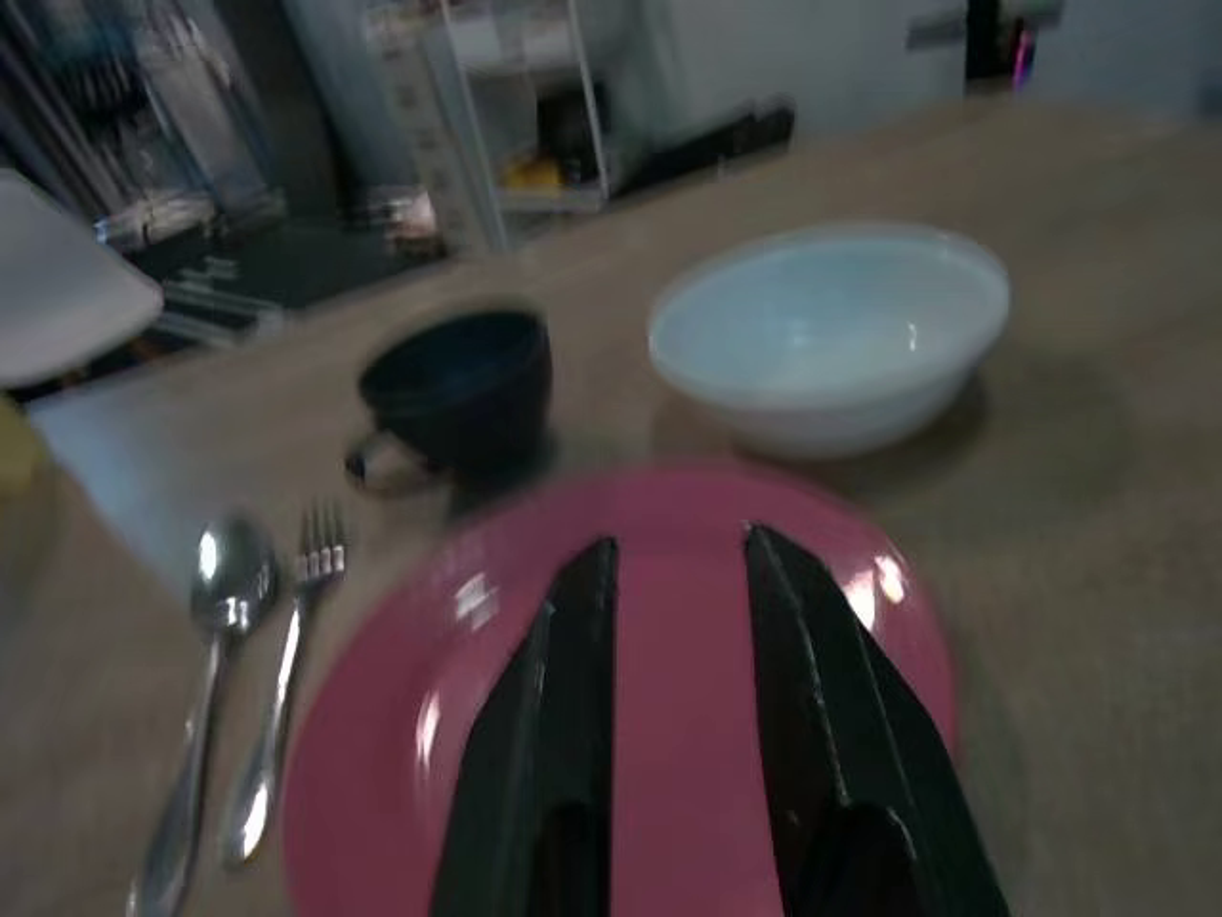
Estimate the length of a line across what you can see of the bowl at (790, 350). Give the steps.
Real size ≈ 14.2 cm
Endpoints: (666, 379), (1008, 302)
Apparent size = √((1008 − 666)² + (379 − 302)²) = 351 px
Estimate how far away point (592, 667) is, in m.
0.077
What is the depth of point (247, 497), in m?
0.417
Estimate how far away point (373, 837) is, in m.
0.221
